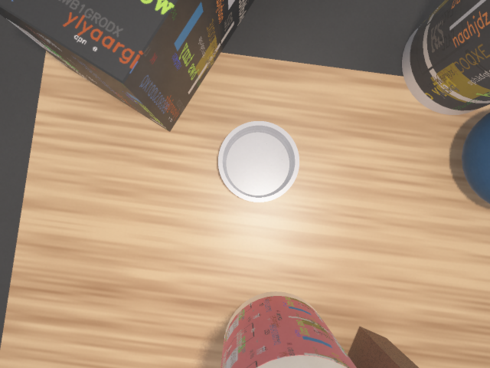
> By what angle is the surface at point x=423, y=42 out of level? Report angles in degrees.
90°
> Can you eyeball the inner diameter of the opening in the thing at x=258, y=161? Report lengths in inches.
1.8 inches
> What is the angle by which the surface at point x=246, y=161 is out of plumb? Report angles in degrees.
90°
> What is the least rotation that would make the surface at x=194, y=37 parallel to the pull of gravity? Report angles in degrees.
0°
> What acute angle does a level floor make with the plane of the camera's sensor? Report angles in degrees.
3°
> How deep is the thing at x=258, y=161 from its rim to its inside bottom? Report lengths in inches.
0.7 inches
